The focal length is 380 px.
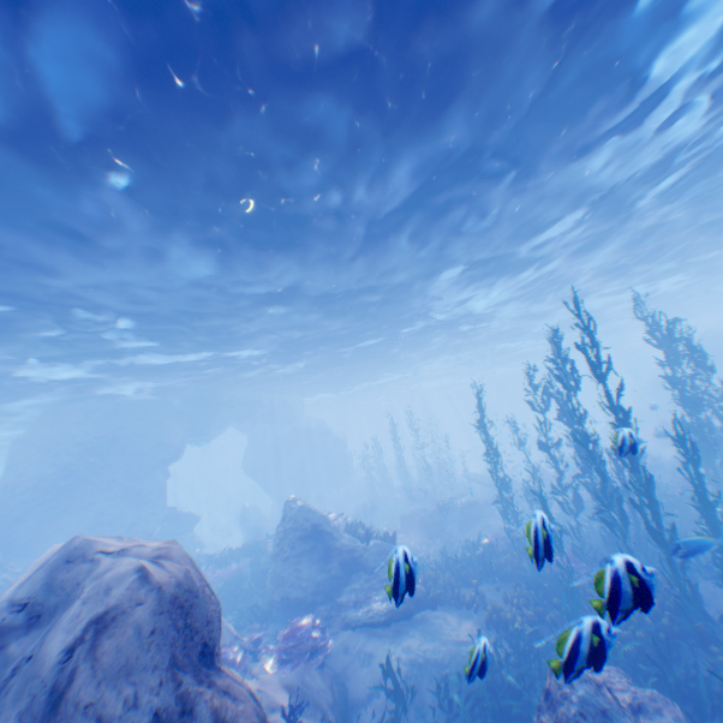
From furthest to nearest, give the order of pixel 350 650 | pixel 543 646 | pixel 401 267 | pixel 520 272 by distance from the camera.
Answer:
pixel 520 272 > pixel 401 267 > pixel 350 650 > pixel 543 646

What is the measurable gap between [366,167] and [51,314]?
11.8 m

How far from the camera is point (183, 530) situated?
1126 inches

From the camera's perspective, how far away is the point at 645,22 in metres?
7.31

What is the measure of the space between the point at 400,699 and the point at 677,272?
30.9 metres

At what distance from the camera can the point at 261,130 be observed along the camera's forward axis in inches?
311

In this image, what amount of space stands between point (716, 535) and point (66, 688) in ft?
42.0

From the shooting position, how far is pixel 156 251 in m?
11.2

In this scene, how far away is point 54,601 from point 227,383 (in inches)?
968

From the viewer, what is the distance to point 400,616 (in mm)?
11277

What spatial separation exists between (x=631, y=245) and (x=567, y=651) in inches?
844

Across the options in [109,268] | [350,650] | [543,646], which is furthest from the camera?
[109,268]

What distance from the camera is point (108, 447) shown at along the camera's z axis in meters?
25.4

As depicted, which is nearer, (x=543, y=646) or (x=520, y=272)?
(x=543, y=646)

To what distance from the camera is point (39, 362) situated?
17.1m

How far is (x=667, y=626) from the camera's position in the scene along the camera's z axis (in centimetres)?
888

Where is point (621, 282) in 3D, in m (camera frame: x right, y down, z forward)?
(17.80, -5.41, 25.79)

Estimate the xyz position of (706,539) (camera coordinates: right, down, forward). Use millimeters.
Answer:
(6695, 3445, 7354)

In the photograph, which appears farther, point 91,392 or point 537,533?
point 91,392

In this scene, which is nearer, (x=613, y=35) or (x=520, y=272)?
(x=613, y=35)

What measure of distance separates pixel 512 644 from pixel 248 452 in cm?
3352

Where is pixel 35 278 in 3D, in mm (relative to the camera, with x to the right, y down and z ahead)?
(-9300, -2402, 11152)

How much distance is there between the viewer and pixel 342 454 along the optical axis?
3919 cm
